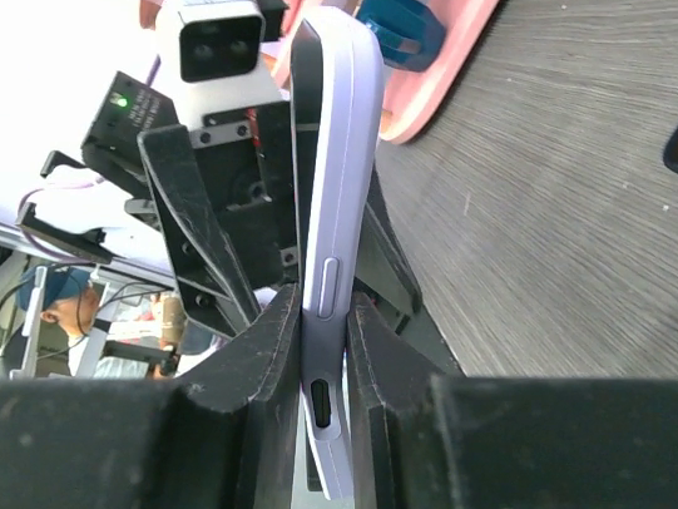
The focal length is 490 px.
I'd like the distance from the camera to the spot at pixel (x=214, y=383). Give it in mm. 77
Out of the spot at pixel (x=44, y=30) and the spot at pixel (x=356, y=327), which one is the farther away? spot at pixel (x=44, y=30)
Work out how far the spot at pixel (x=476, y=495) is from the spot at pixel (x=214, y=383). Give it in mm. 55
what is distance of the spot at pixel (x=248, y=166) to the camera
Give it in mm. 269
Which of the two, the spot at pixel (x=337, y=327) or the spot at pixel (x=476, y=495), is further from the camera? spot at pixel (x=337, y=327)
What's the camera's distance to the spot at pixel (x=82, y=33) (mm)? 629
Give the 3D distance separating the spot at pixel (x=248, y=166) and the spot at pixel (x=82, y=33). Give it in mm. 522
